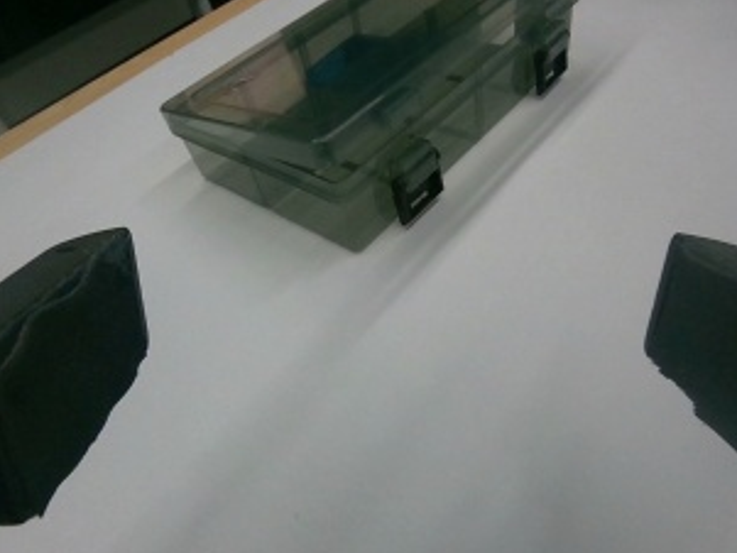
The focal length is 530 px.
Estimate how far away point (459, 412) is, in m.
0.177
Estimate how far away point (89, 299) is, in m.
0.078
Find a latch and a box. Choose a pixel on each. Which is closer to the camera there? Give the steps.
Latch: pixel (417, 189), depth ≈ 23.6 cm
Box: pixel (378, 101), depth ≈ 21.0 cm
Depths: 21.0 < 23.6
Answer: box
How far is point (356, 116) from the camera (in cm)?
20.4
